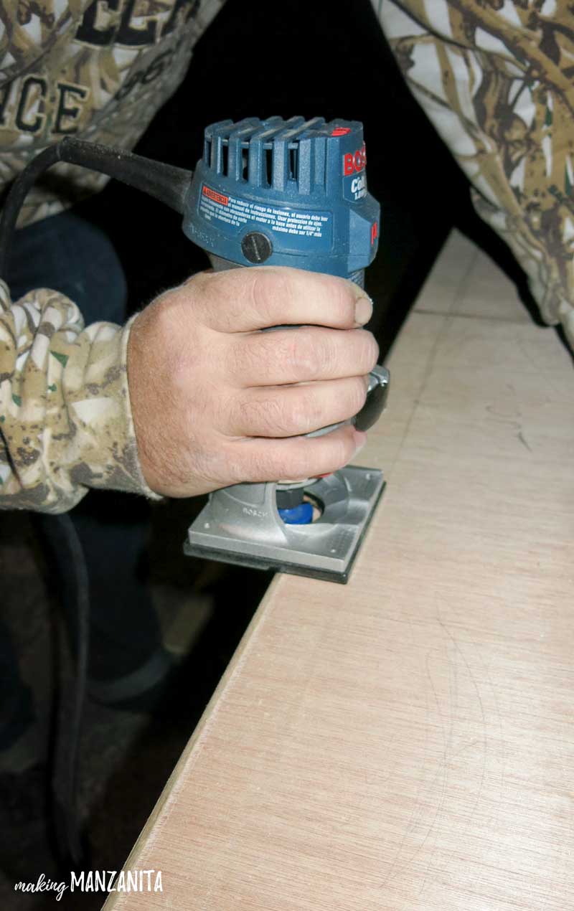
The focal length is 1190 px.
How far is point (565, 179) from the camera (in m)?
0.688
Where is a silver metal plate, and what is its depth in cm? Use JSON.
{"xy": [280, 542], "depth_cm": 59.8}
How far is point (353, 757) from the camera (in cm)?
50.4
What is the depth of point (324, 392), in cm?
55.6
